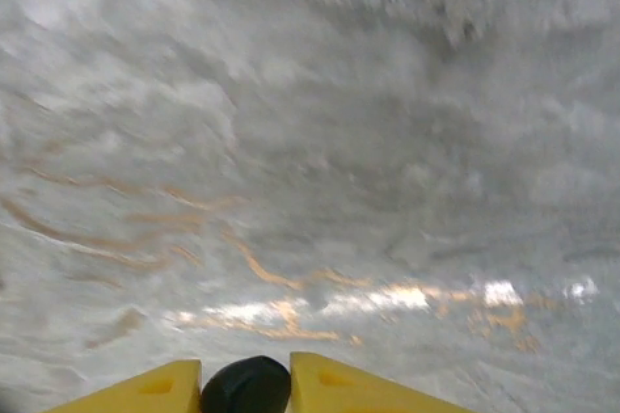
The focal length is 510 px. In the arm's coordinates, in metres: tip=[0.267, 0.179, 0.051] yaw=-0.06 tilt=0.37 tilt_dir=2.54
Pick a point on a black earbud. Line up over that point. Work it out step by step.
Black earbud: at (245, 397)
Where the gripper would land: (246, 382)
Gap right in the picture ≈ 0.001 m
Gap up in the picture ≈ 0.000 m
Picture right, in the arm's axes = (cos(yaw), sin(yaw)) = (cos(-0.06), sin(-0.06)) = (0.998, -0.060)
Picture up, in the arm's axes = (-sin(yaw), cos(yaw)) = (0.060, 0.998)
Move = gap right × picture right + gap up × picture up = 0.001 × (0.998, -0.060) + 0.000 × (0.060, 0.998) = (0.001, 0.000) m
New position = tip + move = (0.267, 0.179) + (0.001, 0.000) = (0.268, 0.179) m
Length of the move = √(0.001² + 0.000²) = 0.001 m
Already lined up (within 0.02 m)? 0.001 < 0.02, so yes
